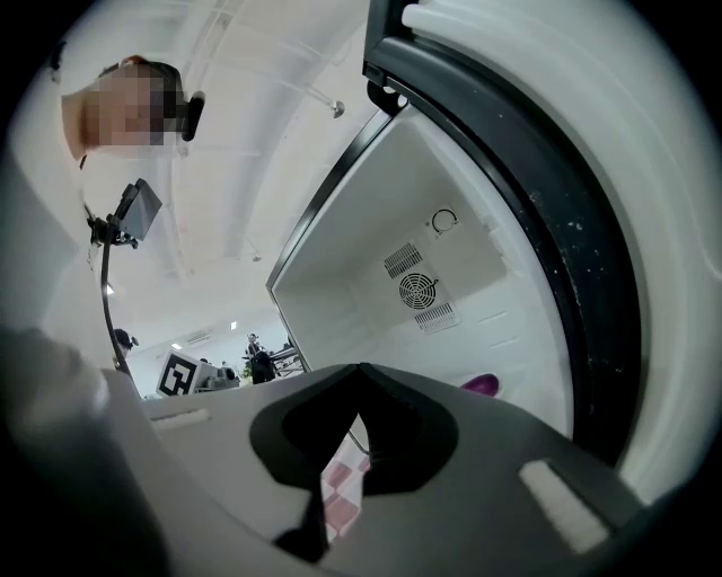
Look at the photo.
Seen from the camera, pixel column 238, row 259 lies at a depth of 3.525m.
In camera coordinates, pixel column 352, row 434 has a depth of 0.314m.
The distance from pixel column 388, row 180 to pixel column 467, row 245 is 0.199m.
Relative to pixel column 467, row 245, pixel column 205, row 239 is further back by 2.360m.
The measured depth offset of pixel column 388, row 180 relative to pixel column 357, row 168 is 0.031m.
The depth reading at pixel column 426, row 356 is 0.401m.
